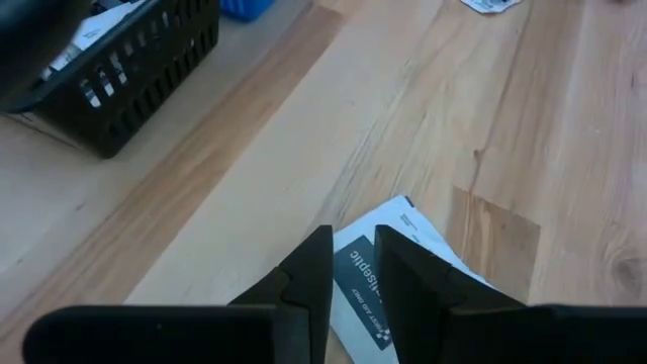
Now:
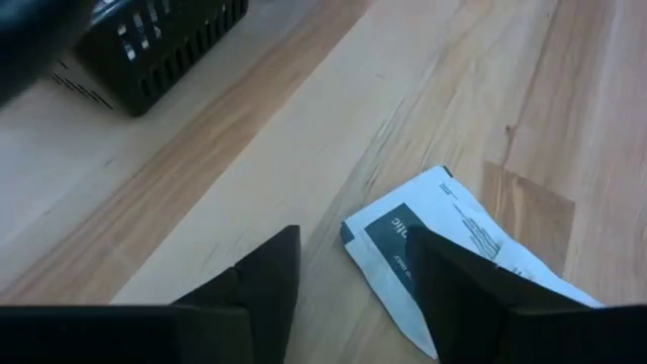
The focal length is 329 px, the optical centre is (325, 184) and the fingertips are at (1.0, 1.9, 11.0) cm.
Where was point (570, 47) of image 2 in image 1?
[539, 63]
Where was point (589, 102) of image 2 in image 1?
[556, 121]
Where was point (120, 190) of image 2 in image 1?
[93, 235]
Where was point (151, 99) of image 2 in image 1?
[121, 140]
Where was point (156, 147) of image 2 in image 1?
[129, 187]
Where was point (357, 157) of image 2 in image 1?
[329, 187]
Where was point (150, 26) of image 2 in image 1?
[114, 75]
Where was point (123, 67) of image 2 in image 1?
[89, 116]
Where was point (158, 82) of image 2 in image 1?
[127, 123]
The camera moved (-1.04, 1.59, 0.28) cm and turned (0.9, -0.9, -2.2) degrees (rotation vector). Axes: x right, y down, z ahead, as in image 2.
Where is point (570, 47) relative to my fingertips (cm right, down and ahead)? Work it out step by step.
Same point in image 1: (539, 63)
Lens distortion: small
Corrected for the turn = (539, 63) rotated by (-0.9, 0.9, 2.2) degrees = (550, 76)
Shift in y = 76 - 47 = 29 px
Pixels from centre = 76 - 184 = -108 px
Depth = (focal length * move down - pixels from centre * move ahead) / shift = (329 * 1.59 - (-108) * 0.28) / 29 = (523.11 - (-30.24)) / 29 = 553.35 / 29 = 19.1 cm
Right of the camera ≈ 14.4 cm
Down from the camera ≈ -8.1 cm
From the fingertips = (right, down, depth) - fingertips = (14.4, -8.1, 19.1) - (1.0, 1.9, 11.0) = (13.4, -10.0, 8.1) cm
Is that point where the fingertips would close? no
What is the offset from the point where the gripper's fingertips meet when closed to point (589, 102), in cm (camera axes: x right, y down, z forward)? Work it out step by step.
Same point in image 1: (556, 121)
Lens distortion: small
Corrected for the turn = (556, 121) rotated by (-0.9, 0.9, 2.2) degrees = (565, 135)
Shift in y = 135 - 102 = 33 px
Pixels from centre = 135 - 184 = -49 px
Depth = (focal length * move down - pixels from centre * move ahead) / shift = (329 * 1.59 - (-49) * 0.28) / 33 = (523.11 - (-13.72)) / 33 = 536.83 / 33 = 16.3 cm
Right of the camera ≈ 13.3 cm
Down from the camera ≈ -4.1 cm
From the fingertips = (right, down, depth) - fingertips = (13.3, -4.1, 16.3) - (1.0, 1.9, 11.0) = (12.3, -6.0, 5.3) cm
Is that point where the fingertips would close? no
